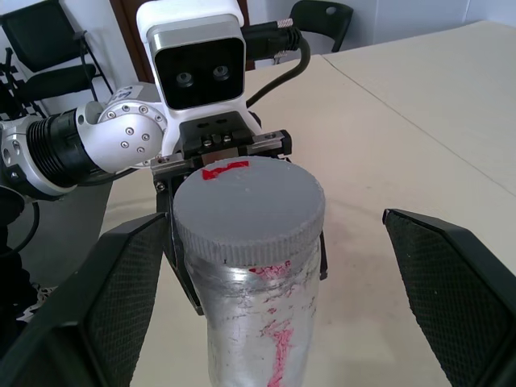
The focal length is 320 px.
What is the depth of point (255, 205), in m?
0.092
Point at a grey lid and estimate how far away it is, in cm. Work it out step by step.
Location: (256, 214)
Opposite edges: (174, 215), (324, 207)
Size in pixels = sqrt((324 - 174)^2 + (215 - 207)^2) = 150 px
Real size ≈ 4.3 cm
Depth = focal length * real size / size in pixels = 320 * 4.3 / 150 = 9.2 cm
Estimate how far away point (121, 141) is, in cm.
23.7
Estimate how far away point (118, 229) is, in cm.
7.9
